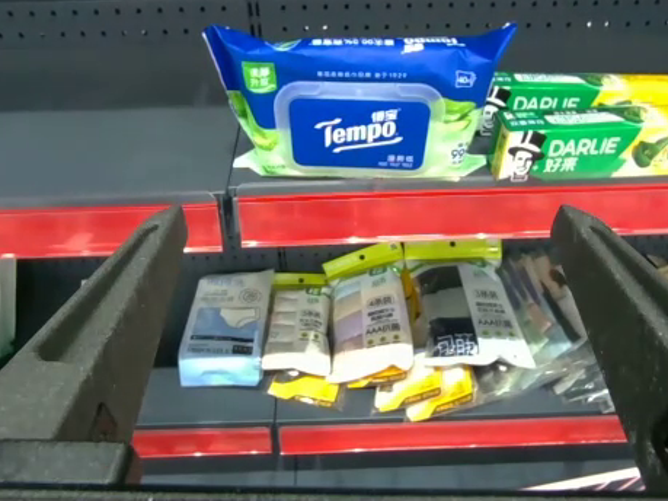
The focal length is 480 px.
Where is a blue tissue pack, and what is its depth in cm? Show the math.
Location: (223, 334)
Edges: (217, 384), (230, 274)
Size in the image = sqrt((230 - 217)**2 + (384 - 274)**2) = 111 px
True size ~ 17.7 cm
Distance = focal length * true size / size in the image = 480 * 17.7 / 111 = 76.5 cm
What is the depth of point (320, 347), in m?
0.718
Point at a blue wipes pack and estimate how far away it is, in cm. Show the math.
Location: (355, 107)
Edges: (230, 102), (484, 101)
Size in the image = sqrt((484 - 230)**2 + (102 - 101)**2) = 254 px
True size ~ 17.2 cm
Distance = focal length * true size / size in the image = 480 * 17.2 / 254 = 32.5 cm
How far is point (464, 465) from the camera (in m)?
0.770
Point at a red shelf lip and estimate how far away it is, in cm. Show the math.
Location: (504, 211)
Edges: (517, 187), (518, 238)
Size in the image = sqrt((518 - 517)**2 + (238 - 187)**2) = 51 px
True size ~ 4.2 cm
Distance = focal length * true size / size in the image = 480 * 4.2 / 51 = 39.5 cm
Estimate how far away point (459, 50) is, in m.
0.303
